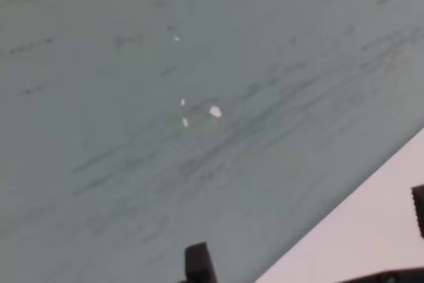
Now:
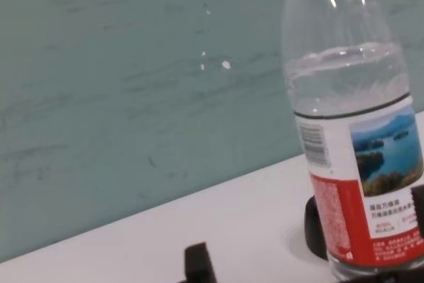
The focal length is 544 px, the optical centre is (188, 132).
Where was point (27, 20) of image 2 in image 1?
out of view
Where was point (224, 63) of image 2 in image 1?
[212, 109]
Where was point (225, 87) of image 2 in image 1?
[221, 145]
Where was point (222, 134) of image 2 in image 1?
[232, 214]
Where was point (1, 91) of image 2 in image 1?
out of view
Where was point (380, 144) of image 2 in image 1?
out of view
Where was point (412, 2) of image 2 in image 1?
out of view
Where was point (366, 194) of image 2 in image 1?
out of view
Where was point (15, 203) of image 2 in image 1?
out of view
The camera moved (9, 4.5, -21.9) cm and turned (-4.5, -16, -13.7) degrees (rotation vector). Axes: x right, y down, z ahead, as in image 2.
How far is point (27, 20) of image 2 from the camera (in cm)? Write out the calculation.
Match in image 1: out of view, so can't triangulate
Estimated depth ~ 51.2 cm
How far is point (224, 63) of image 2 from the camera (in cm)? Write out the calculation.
Match in image 1: (212, 109)
Lens distortion: small
Without the rotation = (212, 109) rotated by (4.5, 16, 13.7) degrees = (380, 89)
Shift in x = 380 - 224 = 156 px
Pixels from centre = 380 - 188 = 192 px
Depth = (focal length * move right - pixels from centre * move ahead) / shift = (544 * 9 - 192 * (-21.9)) / 156 = (4896 - (-4204.8)) / 156 = 9100.8 / 156 = 58.3 cm
